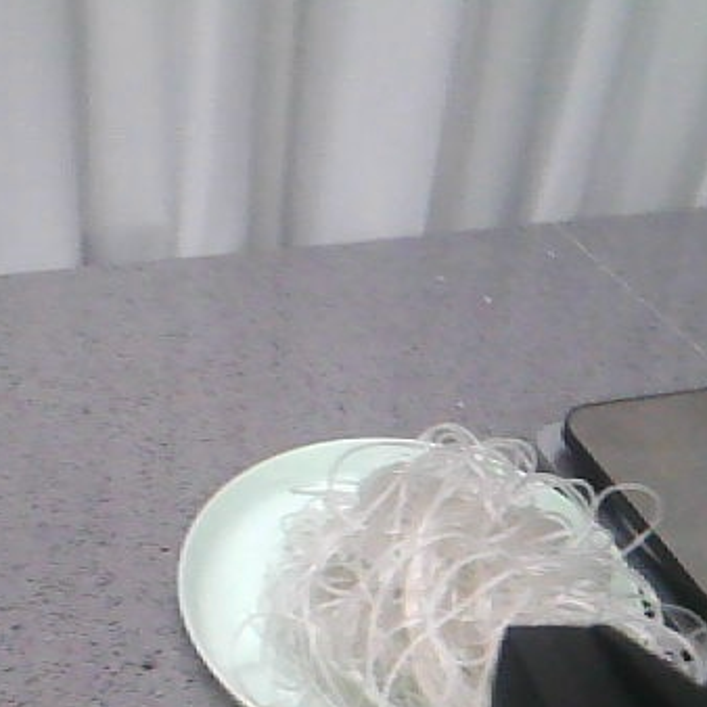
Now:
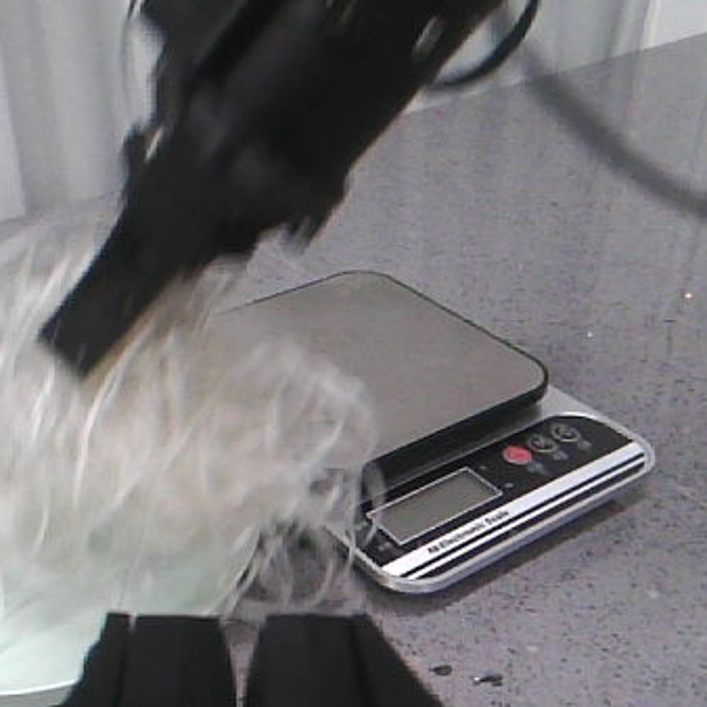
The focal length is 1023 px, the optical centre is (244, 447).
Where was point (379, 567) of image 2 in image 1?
out of view
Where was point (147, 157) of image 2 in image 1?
moved
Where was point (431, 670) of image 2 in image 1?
out of view
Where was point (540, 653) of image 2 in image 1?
out of view
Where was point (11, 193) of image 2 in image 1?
[413, 210]
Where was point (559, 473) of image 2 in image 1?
out of view
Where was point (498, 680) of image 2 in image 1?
out of view
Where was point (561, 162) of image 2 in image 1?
out of view
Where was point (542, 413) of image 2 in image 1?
out of view
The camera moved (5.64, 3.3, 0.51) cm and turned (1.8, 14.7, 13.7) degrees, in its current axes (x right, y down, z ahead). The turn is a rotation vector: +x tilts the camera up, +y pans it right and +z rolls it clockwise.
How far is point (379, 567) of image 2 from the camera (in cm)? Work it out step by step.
In image 1: out of view, so can't triangulate
Depth by eye ≈ 37.9 cm
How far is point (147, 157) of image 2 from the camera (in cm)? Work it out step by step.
In image 1: it moved, so can't triangulate
Depth by eye ≈ 27.0 cm
